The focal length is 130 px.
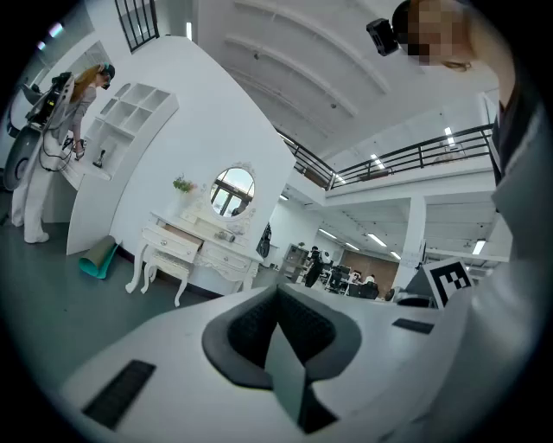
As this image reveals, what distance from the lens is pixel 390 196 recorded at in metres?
2.10

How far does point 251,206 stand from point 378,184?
2.71 meters

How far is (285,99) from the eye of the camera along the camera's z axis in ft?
13.28

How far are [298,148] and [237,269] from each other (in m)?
3.79

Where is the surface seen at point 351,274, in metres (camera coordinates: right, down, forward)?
(3.354, 2.460, 5.041)

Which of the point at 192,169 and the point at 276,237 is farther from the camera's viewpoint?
the point at 276,237

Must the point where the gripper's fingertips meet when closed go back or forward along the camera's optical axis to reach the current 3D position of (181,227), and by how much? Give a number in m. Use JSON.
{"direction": "forward", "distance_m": 0.732}

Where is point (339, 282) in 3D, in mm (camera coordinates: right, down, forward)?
(2603, 2590, 4713)

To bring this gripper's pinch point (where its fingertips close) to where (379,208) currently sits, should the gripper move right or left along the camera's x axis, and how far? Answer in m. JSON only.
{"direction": "right", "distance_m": 2.568}

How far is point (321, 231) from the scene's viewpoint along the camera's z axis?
5609mm

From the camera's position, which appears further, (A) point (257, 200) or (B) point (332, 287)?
(B) point (332, 287)

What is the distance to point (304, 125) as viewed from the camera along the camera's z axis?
4.70 m

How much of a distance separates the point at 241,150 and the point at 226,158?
0.20 meters

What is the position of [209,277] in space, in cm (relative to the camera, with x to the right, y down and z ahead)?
(-74.4, 65.8, 131.2)

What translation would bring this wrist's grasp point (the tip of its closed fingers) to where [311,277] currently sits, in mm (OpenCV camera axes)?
(1167, 1841, 3845)

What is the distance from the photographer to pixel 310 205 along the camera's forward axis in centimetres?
423.0

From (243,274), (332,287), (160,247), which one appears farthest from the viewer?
(332,287)

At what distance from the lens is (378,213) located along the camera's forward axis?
3.00m

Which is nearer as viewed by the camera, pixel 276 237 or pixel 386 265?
pixel 276 237

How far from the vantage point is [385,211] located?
8.956 feet

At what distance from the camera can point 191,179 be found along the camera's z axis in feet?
4.00

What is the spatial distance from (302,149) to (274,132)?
2420 mm

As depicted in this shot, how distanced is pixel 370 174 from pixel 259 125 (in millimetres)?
2950

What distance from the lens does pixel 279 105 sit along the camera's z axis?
433.0cm

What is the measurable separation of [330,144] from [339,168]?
1.22 metres

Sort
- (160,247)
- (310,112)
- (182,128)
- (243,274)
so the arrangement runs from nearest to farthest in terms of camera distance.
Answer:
(160,247)
(243,274)
(182,128)
(310,112)

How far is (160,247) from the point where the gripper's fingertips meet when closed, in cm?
86.8
